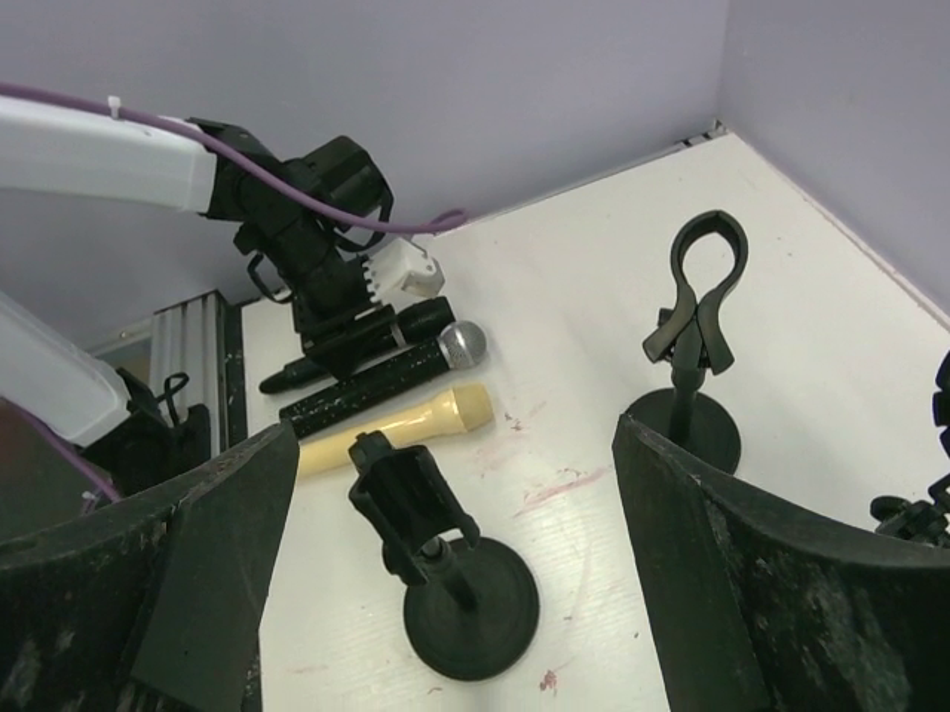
Q1. Compared to the cream microphone at column 460, row 408, does the black clip at column 717, row 356 lie to the left or the right in this wrist-camera image?
(A) right
(B) left
A1. A

Q2. Tell me whether the cream microphone at column 460, row 408 has to head closer to the camera or farther from the camera to reach the black clip at column 717, row 356.
(A) farther
(B) closer
A2. B

